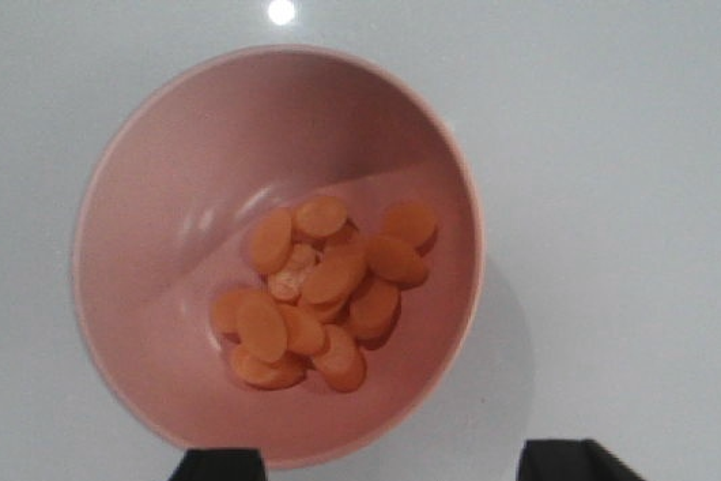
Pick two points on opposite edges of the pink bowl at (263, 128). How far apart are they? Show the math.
Actual size ≈ 13.5 cm
Edges: (80, 210), (476, 297)
Size in the image = √((476 − 80)² + (297 − 210)²) = 405 px
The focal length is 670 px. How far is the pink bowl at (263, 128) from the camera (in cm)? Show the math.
Distance = focal length × actual size ÷ size in the image = 670 × 13.5 ÷ 405 = 22.3 cm
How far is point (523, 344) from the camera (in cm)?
26.4
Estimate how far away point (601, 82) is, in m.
0.270
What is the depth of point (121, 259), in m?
0.237
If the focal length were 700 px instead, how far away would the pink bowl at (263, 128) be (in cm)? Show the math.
Distance = focal length × actual size ÷ size in the image = 700 × 13.5 ÷ 405 = 23.3 cm
